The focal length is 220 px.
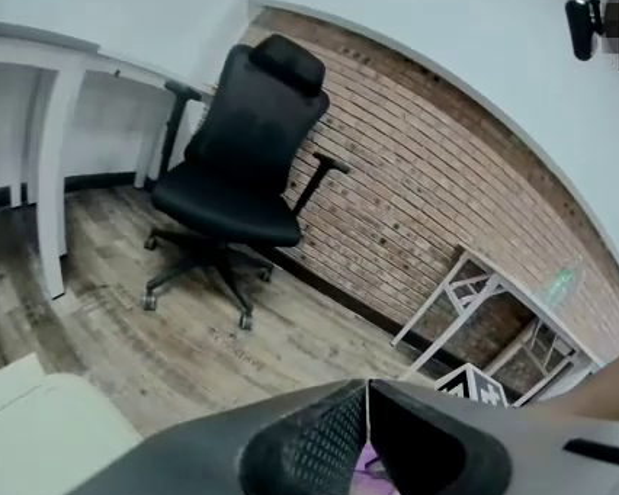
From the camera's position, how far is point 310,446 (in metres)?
0.057

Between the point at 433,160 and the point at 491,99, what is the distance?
437mm

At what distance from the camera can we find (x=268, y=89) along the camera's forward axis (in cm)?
90.5

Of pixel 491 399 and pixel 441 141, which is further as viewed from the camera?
pixel 441 141

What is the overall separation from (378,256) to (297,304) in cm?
53.4

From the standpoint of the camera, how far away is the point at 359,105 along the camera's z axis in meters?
1.073

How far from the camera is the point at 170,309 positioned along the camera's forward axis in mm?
790

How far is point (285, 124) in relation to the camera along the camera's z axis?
3.232 feet

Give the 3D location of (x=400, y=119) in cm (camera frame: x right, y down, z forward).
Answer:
(44.3, -69.2, 102.2)

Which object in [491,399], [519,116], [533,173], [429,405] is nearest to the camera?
[429,405]

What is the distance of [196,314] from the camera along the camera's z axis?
83.4cm

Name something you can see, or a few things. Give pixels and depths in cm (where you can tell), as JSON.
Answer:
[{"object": "black mesh-backed office chair", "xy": [241, 156]}, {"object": "rough red-brown brick wall", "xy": [452, 199], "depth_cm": 101.5}]

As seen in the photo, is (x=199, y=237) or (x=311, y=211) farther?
(x=311, y=211)

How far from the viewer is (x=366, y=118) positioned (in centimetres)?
107.7

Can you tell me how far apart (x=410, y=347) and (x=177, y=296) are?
133.4 centimetres

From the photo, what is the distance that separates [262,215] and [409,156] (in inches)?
32.00

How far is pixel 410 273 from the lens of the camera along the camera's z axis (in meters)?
1.175

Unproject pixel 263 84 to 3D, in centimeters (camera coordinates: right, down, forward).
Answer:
(-23.1, -71.7, 89.3)
